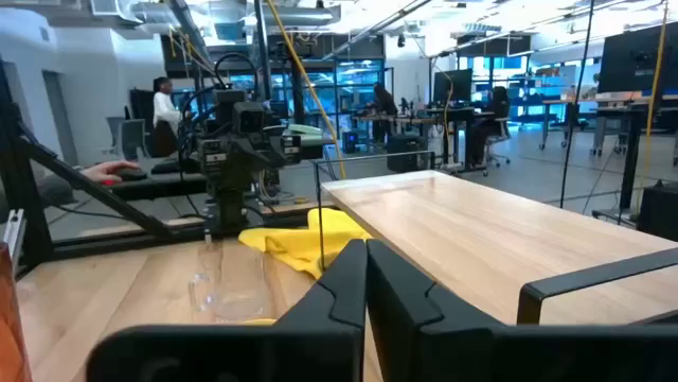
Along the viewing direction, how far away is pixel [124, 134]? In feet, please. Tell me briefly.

Its depth is about 14.3 feet.

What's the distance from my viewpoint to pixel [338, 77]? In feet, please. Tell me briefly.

Roughly 17.8 feet.

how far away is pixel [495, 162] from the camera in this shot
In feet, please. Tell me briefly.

The depth is 16.2 feet.

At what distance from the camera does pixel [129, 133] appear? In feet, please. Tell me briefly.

14.5 feet.

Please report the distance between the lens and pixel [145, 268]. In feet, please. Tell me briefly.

Roughly 2.0 feet.

